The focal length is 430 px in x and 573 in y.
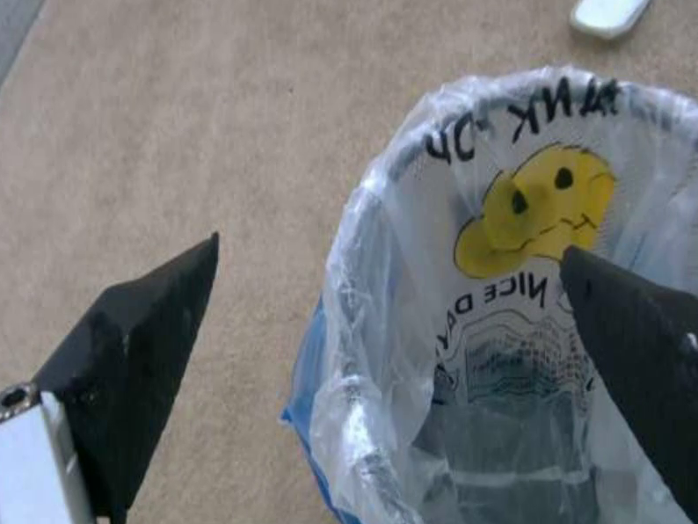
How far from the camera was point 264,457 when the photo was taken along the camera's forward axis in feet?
1.44

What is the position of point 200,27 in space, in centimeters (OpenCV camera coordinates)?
(-26.0, -31.0, 74.8)

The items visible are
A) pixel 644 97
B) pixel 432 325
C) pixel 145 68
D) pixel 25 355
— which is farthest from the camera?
pixel 145 68

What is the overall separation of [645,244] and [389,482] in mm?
211

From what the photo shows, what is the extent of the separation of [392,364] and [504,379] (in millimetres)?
166

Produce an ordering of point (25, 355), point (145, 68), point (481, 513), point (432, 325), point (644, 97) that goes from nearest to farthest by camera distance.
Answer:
point (644, 97) < point (432, 325) < point (481, 513) < point (25, 355) < point (145, 68)

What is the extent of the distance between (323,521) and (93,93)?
2.126 ft

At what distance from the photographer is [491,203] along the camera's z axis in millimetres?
287

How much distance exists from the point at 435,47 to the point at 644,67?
0.952ft

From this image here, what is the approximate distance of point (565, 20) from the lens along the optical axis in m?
0.63

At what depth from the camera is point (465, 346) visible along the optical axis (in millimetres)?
376

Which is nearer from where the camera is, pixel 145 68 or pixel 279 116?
pixel 279 116

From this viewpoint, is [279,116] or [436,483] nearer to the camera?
[436,483]

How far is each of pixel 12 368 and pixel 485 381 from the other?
554mm

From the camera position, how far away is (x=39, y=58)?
782mm

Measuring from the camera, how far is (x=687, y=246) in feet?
0.79

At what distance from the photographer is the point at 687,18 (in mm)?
593

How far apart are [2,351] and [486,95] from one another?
1.995ft

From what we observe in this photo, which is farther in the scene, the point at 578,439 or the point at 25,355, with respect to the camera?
the point at 25,355

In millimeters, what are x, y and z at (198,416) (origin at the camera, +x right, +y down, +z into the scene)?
(-164, 126, 466)

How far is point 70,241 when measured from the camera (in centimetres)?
59.2

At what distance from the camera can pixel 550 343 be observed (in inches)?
14.76

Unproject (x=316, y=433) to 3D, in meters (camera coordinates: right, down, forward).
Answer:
(-0.015, 0.060, 0.200)
